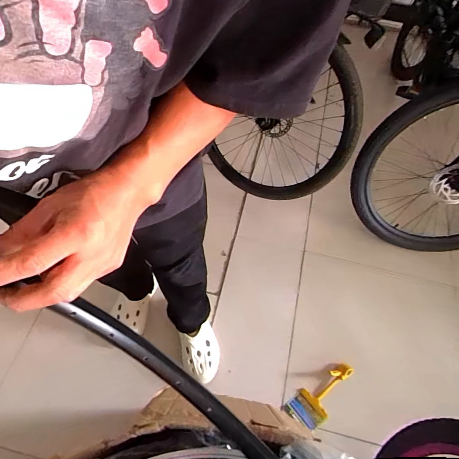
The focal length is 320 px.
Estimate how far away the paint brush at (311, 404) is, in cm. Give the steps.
Edges: (349, 365), (296, 421)
True span parallel to the image plane ≈ 25.7 cm
Span in the image = √((349 - 296)² + (421 - 365)²) = 77 px
Distance = focal length · true span / span in the image = 320 · 25.7 / 77 = 106.8 cm
